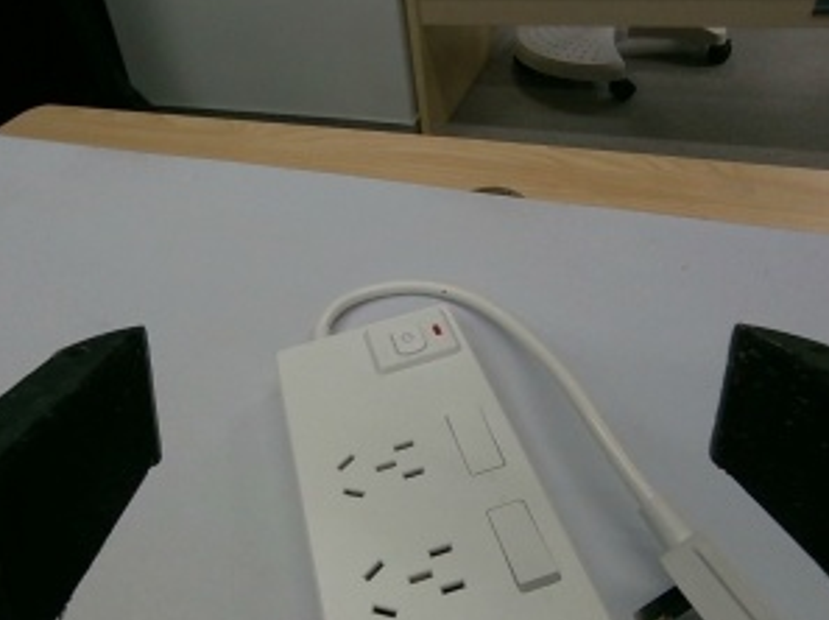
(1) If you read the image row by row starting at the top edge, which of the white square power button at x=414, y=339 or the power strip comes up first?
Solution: the white square power button
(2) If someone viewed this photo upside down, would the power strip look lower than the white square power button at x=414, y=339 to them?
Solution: no
